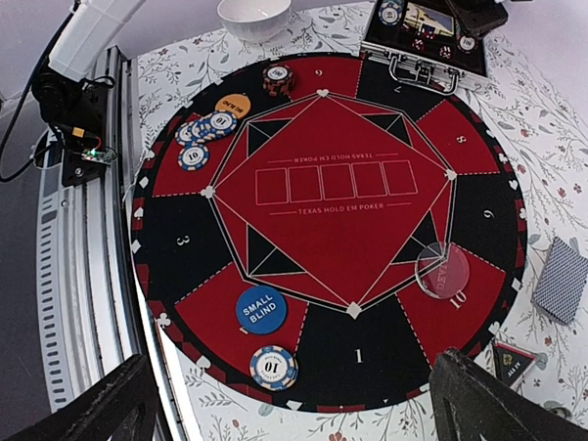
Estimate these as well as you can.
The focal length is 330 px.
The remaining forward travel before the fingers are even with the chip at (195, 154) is 32.3 cm.
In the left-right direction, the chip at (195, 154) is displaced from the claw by 11.5 cm left.
